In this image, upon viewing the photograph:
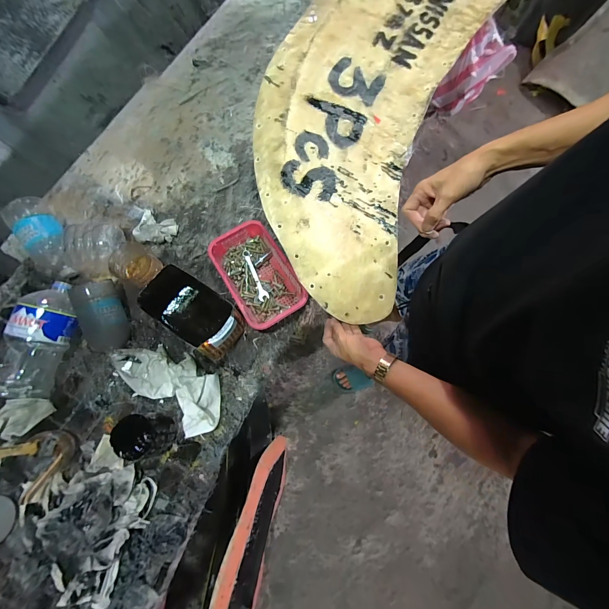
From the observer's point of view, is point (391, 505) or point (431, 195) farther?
point (391, 505)

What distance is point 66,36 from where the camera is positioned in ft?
3.50

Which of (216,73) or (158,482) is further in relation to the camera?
(216,73)

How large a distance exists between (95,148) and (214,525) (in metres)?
1.41

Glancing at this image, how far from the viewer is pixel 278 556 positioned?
3.895ft

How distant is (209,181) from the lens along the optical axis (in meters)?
0.71

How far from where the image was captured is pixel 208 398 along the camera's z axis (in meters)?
0.55

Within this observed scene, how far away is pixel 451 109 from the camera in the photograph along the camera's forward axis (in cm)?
139.5

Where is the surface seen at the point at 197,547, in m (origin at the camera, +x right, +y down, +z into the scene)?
(-0.429, 0.979, 1.159)

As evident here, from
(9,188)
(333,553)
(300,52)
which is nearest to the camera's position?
(300,52)

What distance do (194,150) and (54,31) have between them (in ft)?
2.94

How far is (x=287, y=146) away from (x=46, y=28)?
116.0cm

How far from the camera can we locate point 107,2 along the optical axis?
3.699 ft

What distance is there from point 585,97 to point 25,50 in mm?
2580

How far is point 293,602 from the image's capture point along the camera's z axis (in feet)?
3.82

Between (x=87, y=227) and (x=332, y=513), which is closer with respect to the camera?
(x=87, y=227)

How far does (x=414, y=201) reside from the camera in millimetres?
442

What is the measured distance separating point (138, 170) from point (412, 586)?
2093mm

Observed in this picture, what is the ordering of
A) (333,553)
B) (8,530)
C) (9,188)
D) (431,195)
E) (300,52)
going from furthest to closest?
(333,553) > (9,188) > (300,52) > (8,530) > (431,195)

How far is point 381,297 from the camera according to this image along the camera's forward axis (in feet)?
1.81

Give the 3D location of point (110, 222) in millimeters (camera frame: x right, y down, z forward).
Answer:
(-460, -196, 684)

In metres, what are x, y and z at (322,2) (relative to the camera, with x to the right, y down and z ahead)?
(0.042, -0.705, 0.673)

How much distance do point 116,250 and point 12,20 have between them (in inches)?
41.96
